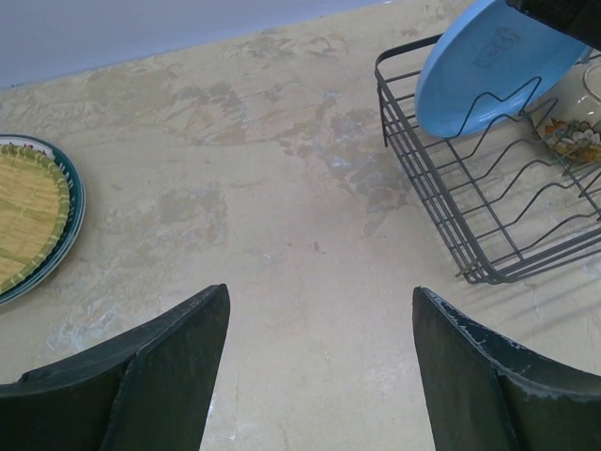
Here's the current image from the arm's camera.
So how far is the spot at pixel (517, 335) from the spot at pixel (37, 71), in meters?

approx. 0.661 meters

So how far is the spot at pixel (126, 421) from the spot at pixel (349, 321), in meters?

approx. 0.337 meters

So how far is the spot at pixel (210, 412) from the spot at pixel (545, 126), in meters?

approx. 0.463 meters

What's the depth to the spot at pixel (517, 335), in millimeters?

approx. 384 millimeters

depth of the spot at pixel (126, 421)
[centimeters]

approx. 8.0 centimeters

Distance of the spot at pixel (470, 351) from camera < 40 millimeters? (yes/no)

no

